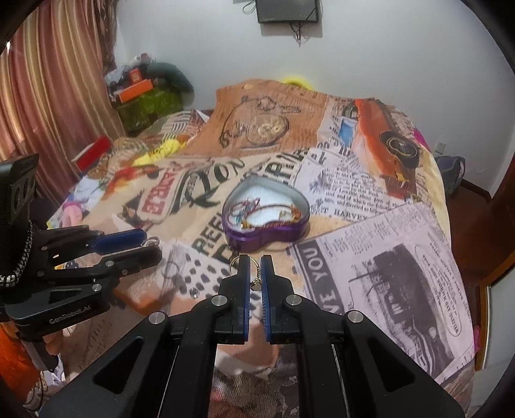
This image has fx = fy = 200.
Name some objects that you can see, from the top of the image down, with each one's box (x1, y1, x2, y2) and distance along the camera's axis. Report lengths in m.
- orange box: [129, 68, 143, 84]; 1.030 m
- orange box: [119, 79, 153, 103]; 1.094 m
- green bag: [117, 87, 183, 136]; 1.287 m
- yellow cloth: [132, 138, 185, 166]; 0.620 m
- purple heart-shaped tin: [222, 175, 310, 253]; 0.230 m
- beaded bracelet: [228, 198, 302, 229]; 0.229 m

